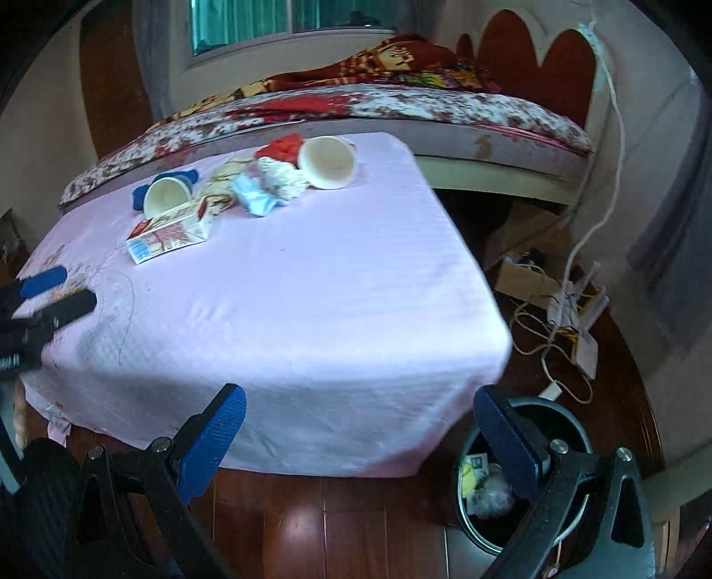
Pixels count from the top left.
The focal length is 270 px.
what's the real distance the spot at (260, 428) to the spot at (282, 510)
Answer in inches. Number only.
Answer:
13.6
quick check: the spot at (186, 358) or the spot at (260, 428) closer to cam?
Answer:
spot at (186, 358)
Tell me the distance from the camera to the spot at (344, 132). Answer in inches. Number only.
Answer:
21.9
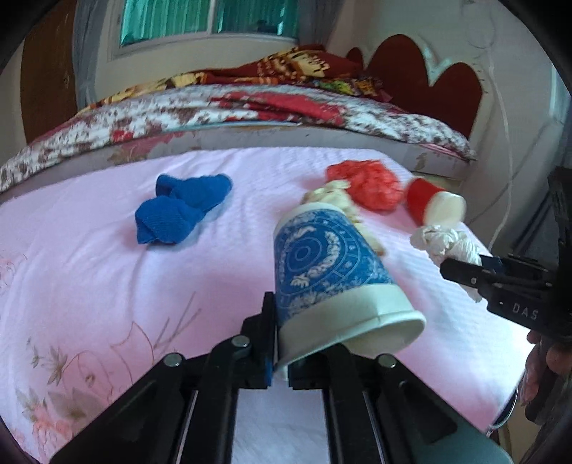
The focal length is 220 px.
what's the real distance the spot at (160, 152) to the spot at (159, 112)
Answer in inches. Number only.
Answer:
3.6
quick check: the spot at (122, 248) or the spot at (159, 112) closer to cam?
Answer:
spot at (122, 248)
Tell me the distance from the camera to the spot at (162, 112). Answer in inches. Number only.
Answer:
13.9
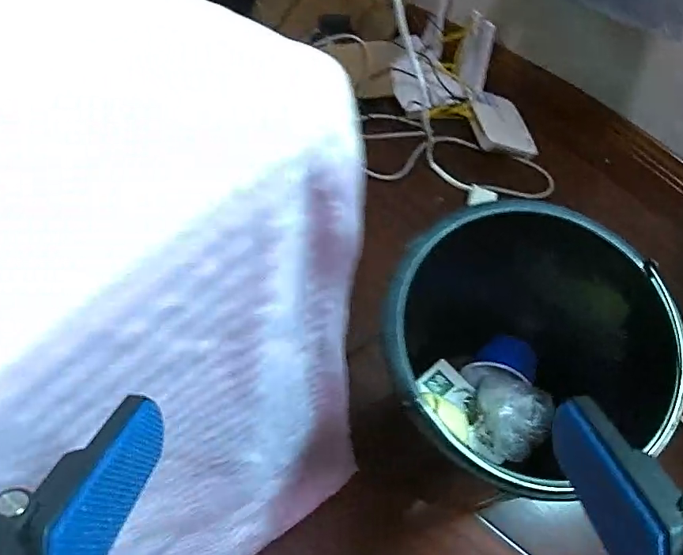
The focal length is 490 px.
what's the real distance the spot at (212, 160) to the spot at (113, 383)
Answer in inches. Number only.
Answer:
2.9
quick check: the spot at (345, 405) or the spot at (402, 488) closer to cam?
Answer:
spot at (345, 405)
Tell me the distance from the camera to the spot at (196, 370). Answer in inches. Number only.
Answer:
6.5
